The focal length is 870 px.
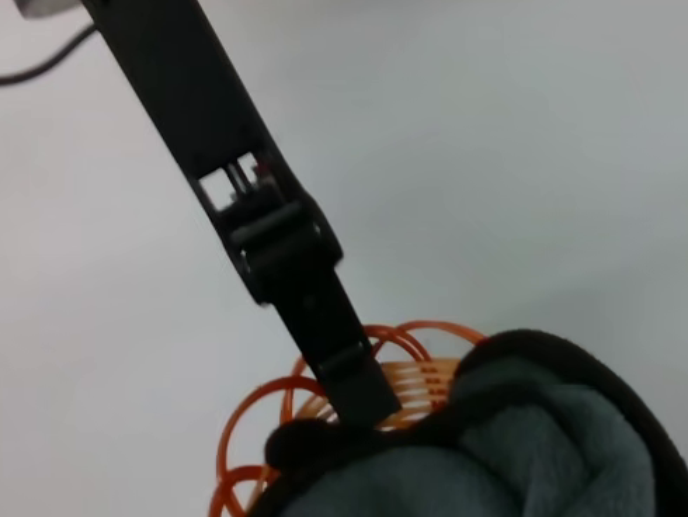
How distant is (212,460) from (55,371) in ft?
0.291

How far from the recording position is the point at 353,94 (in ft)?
1.444

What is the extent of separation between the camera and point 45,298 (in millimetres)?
418

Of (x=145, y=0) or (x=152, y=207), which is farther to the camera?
(x=152, y=207)

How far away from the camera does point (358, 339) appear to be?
21.1 centimetres

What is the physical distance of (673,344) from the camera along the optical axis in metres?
0.362

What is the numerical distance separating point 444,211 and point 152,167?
146 mm

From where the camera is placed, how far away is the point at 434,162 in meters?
0.416

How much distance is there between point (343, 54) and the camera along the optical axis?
17.79 inches

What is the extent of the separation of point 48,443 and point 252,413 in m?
0.095

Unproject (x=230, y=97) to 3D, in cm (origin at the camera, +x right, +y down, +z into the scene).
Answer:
(-2.5, -3.6, 19.6)

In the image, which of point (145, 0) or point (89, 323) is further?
point (89, 323)

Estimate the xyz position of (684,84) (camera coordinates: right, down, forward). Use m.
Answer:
(0.156, -0.080, 0.407)

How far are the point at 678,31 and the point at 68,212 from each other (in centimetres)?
30.7

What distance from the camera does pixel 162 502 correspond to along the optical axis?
0.374 metres

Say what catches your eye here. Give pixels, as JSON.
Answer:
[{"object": "basket", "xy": [424, 385]}, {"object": "towel", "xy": [518, 502]}]

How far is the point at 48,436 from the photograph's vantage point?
393 millimetres
